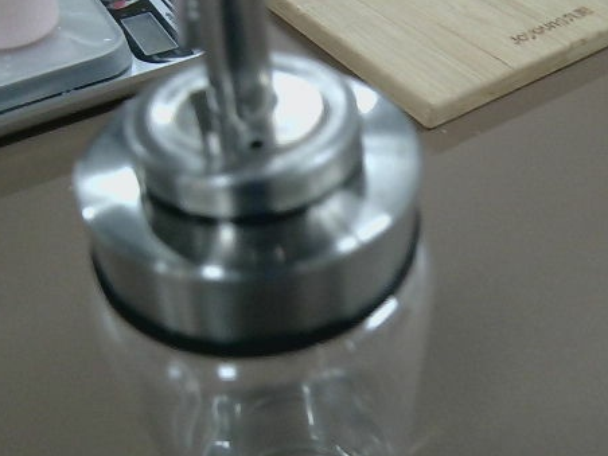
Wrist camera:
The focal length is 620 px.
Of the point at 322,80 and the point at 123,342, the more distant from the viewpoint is the point at 123,342.
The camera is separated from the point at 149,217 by 7 inches.
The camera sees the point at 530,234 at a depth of 12 inches.
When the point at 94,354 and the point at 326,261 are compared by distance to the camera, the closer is the point at 326,261.
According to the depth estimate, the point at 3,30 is 14 inches from the camera.
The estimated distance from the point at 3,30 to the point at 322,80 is 10 inches.
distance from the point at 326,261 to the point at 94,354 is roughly 6 inches
